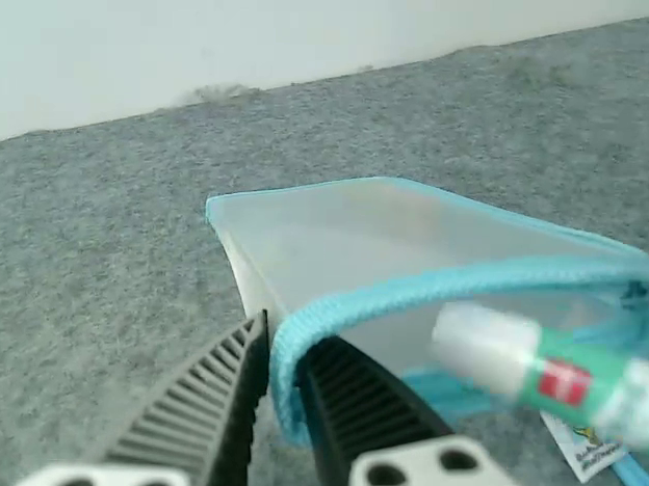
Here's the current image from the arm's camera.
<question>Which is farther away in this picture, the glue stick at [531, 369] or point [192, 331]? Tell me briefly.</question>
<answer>The more distant is point [192, 331].</answer>
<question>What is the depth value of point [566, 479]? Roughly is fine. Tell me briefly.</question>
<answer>Its depth is about 0.17m.</answer>
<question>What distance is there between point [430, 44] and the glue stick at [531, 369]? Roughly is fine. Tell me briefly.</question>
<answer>My estimate is 0.40m.</answer>
